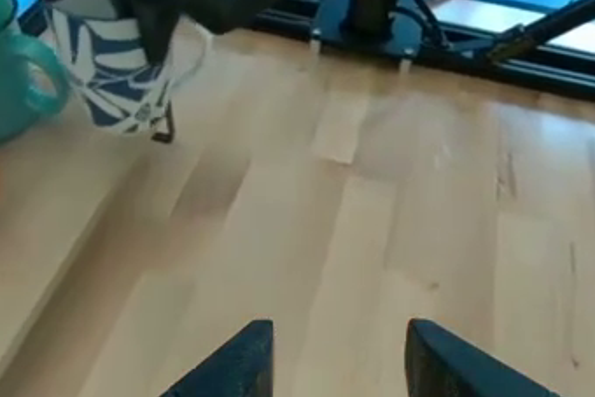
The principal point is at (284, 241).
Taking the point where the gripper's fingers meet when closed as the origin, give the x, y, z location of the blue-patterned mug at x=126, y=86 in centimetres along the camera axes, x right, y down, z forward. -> (-12.3, -13.0, 29.2)
